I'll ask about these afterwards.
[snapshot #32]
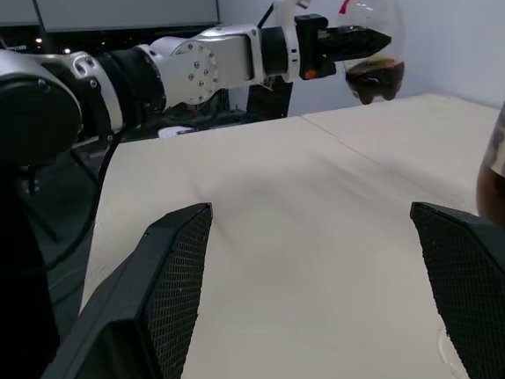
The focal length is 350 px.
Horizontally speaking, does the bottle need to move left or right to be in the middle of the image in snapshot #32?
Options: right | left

left

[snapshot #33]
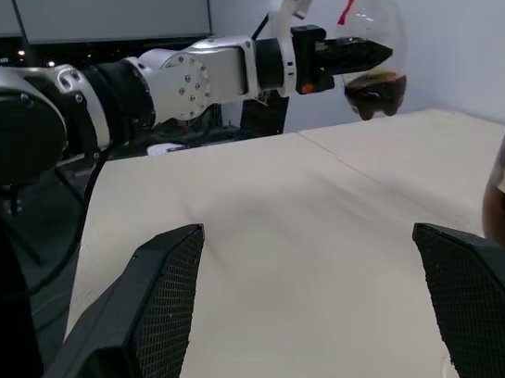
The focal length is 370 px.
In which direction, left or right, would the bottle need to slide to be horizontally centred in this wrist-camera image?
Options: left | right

left

